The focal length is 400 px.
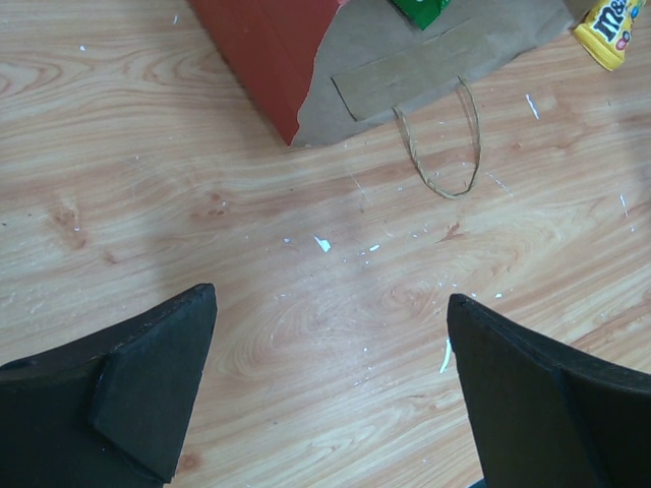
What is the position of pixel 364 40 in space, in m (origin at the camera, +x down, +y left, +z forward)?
(-0.171, -0.027, 0.325)

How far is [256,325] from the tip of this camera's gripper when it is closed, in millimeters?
146

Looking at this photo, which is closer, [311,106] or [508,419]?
[508,419]

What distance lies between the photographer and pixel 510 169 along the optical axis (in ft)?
1.200

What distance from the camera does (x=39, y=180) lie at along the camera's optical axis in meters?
0.244

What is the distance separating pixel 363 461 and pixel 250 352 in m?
0.120

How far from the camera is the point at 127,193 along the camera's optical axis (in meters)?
0.260

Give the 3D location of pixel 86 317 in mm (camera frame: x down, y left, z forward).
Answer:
(44, 154, 247)

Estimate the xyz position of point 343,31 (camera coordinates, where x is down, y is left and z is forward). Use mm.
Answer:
(-176, -9, 320)

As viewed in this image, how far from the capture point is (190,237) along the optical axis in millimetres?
271

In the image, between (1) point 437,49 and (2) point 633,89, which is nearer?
(1) point 437,49

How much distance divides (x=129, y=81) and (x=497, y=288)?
13.03 inches

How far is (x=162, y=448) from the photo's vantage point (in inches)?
4.15

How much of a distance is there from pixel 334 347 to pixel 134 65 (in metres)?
0.243

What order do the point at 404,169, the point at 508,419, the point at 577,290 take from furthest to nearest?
the point at 577,290 → the point at 404,169 → the point at 508,419

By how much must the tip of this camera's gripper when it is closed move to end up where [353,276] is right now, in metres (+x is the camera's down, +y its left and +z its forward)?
(0.003, -0.017, 0.157)

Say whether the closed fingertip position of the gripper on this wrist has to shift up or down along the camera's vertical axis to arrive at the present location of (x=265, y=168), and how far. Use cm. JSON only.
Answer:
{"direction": "up", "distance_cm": 7.7}

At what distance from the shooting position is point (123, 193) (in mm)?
259

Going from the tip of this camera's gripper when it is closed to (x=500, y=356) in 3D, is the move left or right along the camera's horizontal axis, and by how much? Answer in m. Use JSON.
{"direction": "right", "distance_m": 0.044}

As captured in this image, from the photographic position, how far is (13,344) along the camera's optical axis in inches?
9.19

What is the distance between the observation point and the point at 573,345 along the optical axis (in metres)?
0.373

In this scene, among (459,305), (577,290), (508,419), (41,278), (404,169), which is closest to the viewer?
(508,419)

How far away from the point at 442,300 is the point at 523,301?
8.5 centimetres

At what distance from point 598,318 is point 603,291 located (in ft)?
0.093

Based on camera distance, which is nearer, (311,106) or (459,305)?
(459,305)

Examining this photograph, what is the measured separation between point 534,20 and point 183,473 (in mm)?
461

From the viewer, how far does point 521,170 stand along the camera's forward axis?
1.214 feet
